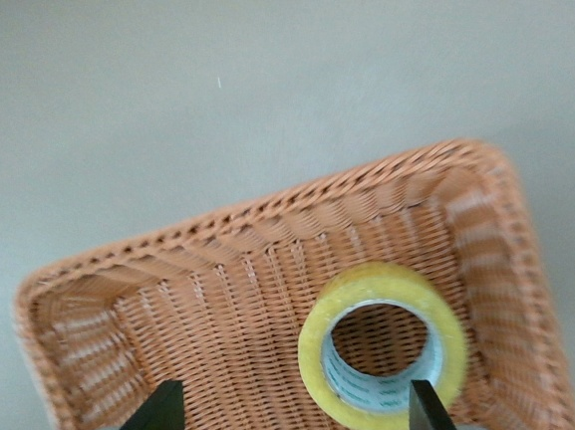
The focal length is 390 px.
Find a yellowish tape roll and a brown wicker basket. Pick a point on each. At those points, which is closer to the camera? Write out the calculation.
Yellowish tape roll: at (369, 403), depth ~ 27.1 cm
Brown wicker basket: at (202, 301), depth ~ 31.2 cm
Depths: 27.1 < 31.2
Closer to the camera: yellowish tape roll
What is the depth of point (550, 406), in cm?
25.4
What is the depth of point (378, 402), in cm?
27.4
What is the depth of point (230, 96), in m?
0.297
